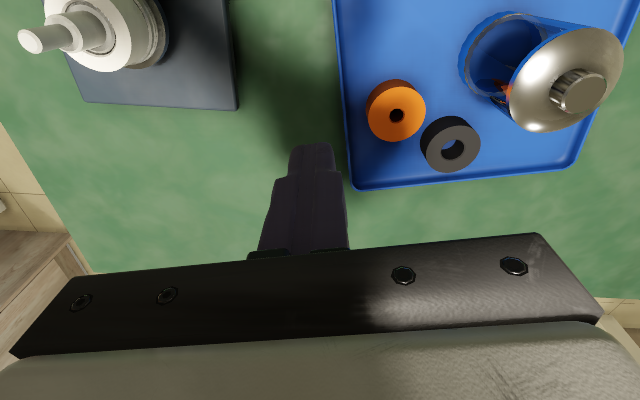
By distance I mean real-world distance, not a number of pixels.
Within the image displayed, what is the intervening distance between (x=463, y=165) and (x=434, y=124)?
0.046m

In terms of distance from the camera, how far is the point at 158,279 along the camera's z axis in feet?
0.226

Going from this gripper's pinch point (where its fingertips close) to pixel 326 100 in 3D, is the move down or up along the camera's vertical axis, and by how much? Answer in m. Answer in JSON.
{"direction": "up", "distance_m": 0.067}

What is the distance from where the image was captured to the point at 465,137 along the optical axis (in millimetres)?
250

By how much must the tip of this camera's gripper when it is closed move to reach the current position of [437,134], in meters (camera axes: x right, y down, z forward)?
(0.101, -0.035, 0.098)

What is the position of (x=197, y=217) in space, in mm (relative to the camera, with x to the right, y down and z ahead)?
(-142, 20, 344)

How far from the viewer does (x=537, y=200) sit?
1.049 feet

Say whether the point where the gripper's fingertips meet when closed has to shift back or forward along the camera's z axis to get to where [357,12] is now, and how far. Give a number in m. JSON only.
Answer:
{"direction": "forward", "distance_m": 0.066}

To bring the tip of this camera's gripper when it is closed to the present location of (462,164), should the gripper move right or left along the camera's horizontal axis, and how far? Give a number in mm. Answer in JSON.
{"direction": "right", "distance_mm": 130}

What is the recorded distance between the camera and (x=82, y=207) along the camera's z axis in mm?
338

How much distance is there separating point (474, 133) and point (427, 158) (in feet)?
0.136

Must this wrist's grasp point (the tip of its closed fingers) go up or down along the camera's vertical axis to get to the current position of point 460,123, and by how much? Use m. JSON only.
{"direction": "up", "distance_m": 0.044}

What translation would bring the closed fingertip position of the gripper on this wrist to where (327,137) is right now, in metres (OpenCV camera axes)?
(0.010, -0.039, 0.129)

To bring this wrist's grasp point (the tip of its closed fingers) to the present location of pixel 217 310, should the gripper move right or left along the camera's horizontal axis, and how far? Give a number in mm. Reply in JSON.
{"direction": "left", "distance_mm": 18}

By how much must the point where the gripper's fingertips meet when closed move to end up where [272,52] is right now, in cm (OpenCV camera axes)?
(-3.5, -9.8, 8.6)

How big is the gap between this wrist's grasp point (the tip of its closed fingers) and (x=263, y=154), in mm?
153

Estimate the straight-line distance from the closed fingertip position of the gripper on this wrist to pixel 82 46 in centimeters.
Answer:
13.8

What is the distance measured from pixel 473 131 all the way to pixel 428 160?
4.2 centimetres

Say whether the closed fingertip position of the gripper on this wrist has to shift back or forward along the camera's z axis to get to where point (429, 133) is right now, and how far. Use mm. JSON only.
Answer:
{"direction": "forward", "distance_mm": 108}

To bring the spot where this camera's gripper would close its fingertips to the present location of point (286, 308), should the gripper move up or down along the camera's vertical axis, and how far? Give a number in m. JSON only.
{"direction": "down", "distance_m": 0.041}
